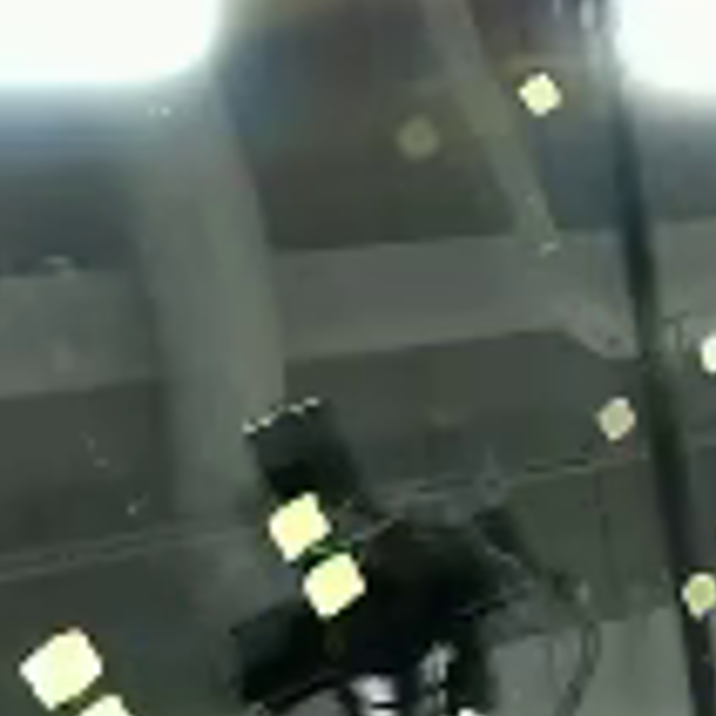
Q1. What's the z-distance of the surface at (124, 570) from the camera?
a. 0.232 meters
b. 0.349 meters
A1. b

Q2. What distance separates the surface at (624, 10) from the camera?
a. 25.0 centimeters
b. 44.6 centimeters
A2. b

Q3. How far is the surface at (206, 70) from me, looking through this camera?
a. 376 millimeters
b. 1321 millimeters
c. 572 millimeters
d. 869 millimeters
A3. a

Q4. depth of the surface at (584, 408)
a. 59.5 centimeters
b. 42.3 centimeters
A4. b

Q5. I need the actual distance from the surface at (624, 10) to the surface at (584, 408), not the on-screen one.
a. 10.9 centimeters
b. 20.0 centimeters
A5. a

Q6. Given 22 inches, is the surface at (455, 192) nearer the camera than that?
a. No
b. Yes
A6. b

